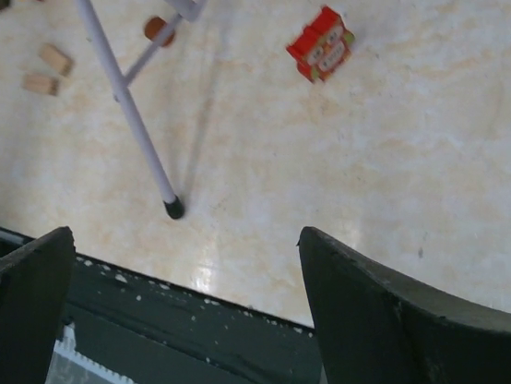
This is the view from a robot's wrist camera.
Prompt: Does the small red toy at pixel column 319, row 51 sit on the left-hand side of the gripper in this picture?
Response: No

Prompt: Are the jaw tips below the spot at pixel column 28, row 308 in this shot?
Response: No.

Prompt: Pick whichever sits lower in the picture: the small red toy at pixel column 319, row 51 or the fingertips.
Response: The fingertips.

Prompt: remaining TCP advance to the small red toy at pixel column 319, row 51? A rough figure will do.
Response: Roughly 23 centimeters.

